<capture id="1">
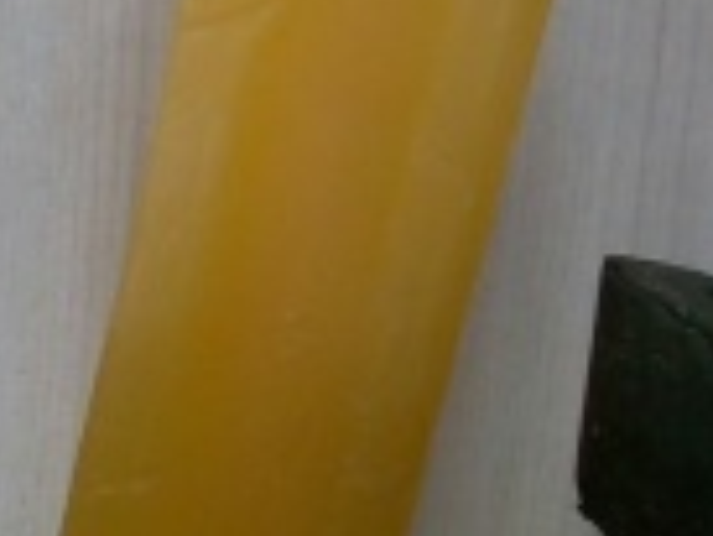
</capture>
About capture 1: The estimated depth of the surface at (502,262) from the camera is 16.8 cm.
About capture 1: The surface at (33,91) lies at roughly 15.7 cm from the camera.
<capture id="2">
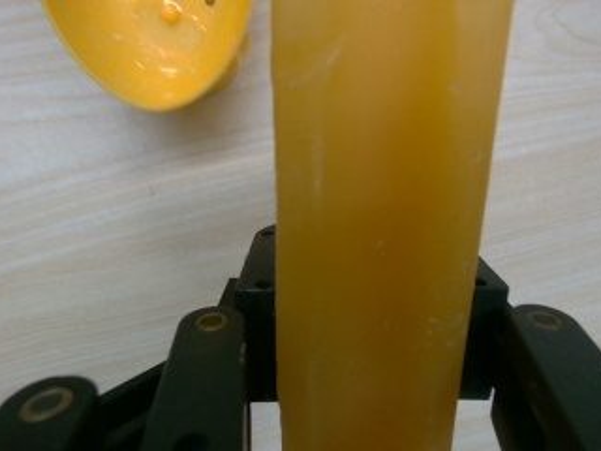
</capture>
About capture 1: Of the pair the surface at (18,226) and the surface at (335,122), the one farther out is the surface at (18,226).
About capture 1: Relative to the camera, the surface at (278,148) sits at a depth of 11.5 cm.
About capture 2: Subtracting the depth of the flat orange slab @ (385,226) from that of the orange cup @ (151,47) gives 11.0 cm.
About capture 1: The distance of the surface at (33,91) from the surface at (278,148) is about 5.9 cm.
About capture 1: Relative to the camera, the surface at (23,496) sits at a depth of 16.6 cm.
